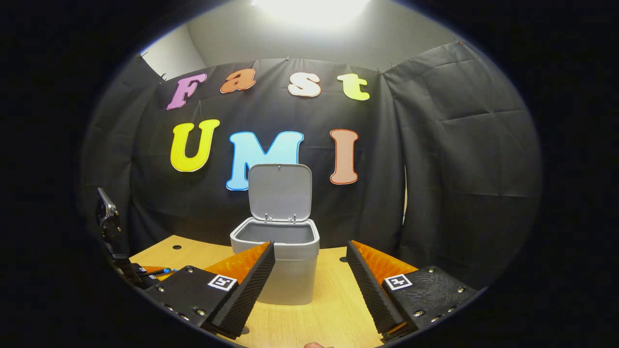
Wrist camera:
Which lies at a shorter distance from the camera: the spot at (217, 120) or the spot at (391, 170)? spot at (217, 120)
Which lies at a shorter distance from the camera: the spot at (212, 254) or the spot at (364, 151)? spot at (212, 254)
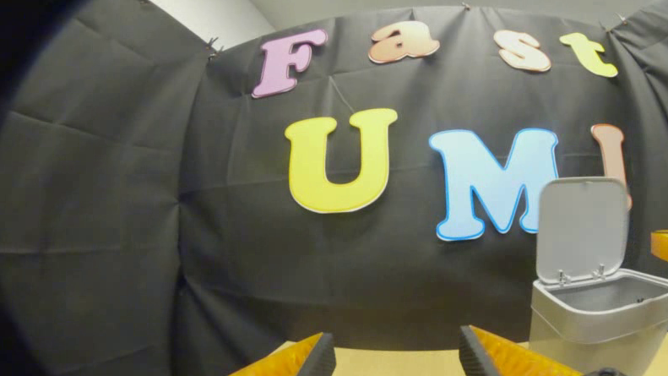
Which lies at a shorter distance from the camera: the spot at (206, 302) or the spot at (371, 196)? spot at (371, 196)
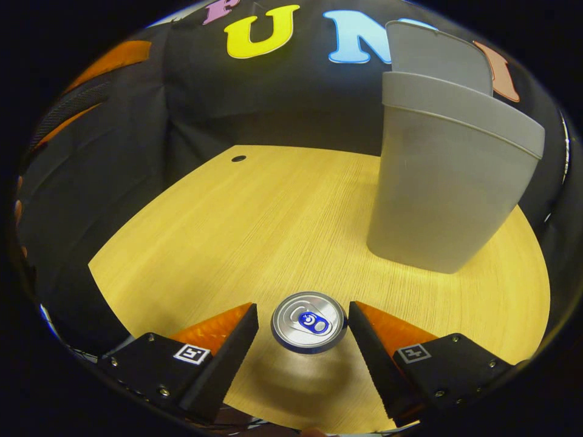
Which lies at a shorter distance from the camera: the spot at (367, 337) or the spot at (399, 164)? spot at (367, 337)
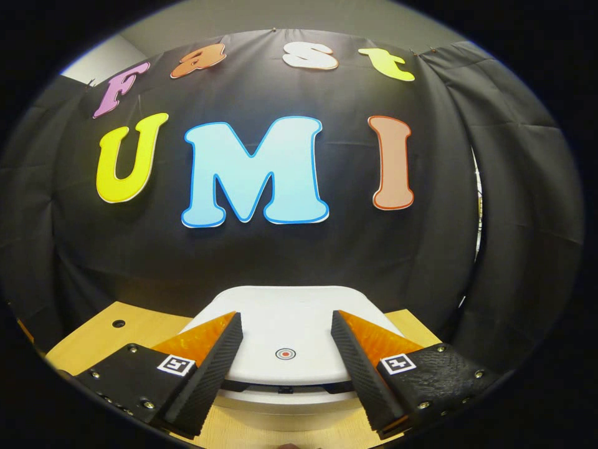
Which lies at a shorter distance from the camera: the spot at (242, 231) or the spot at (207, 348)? spot at (207, 348)
